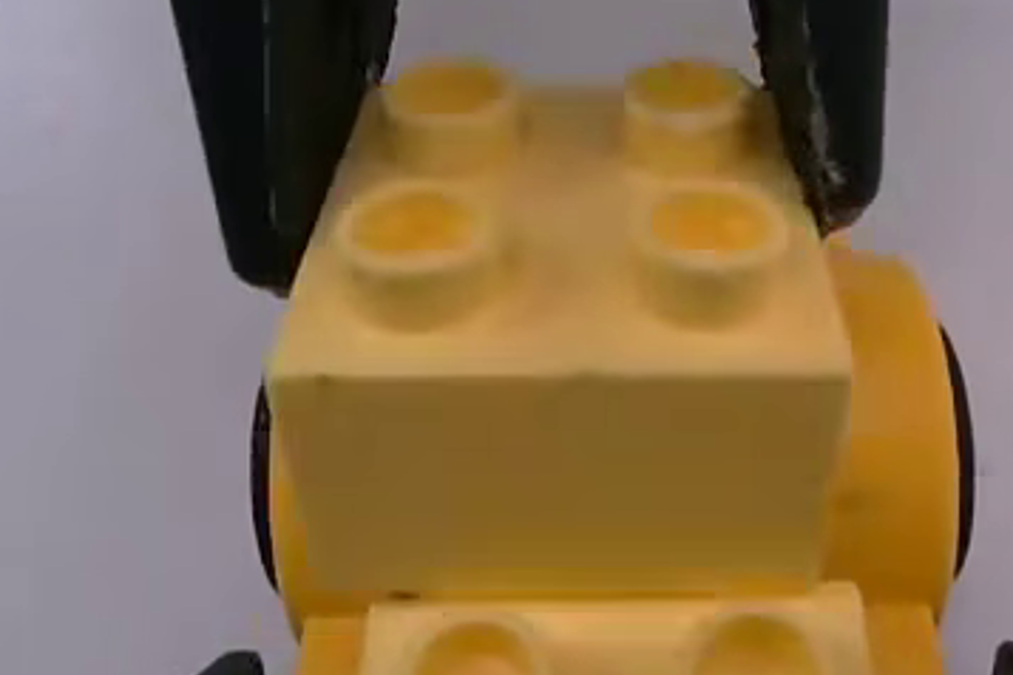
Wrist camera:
Query: With the origin at the dark wheel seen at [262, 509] and x increasing to the left in the image, is the yellow block seen at [563, 353]'s x coordinate negative or positive?
Result: negative
Query: If a cover slid in from the right edge of the image, would the dark wheel be hidden before or after the yellow block seen at [563, 353]?
Result: after
